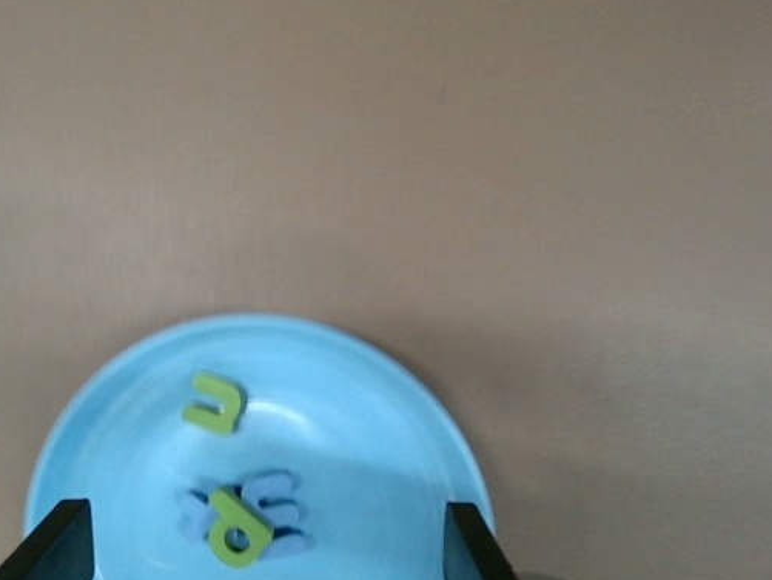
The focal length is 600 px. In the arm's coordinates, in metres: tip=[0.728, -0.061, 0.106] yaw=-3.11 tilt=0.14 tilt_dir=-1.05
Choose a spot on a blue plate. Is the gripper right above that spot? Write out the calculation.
Blue plate: pixel (370, 443)
Going straight down, the gripper lands at: (298, 455)
Offset right in the picture ≈ 0.032 m
Offset up in the picture ≈ 0.007 m
Picture right, in the arm's axes = (cos(yaw), sin(yaw)) = (cos(-3.11), sin(-3.11)) = (-1.000, -0.032)
Picture up, in the arm's axes = (-sin(yaw), cos(yaw)) = (0.032, -1.000)
Move = offset right * picture right + offset up * picture up = 0.032 * (-1.000, -0.032) + 0.007 * (0.032, -1.000) = (-0.032, -0.008) m
Target = tip + move = (0.728, -0.061) + (-0.032, -0.008) = (0.696, -0.069) m
Length of the move = sqrt((-0.032)^2 + (-0.008)^2) = 0.033 m
Lined up (within 0.02 m)? 0.033 >= 0.02, so no
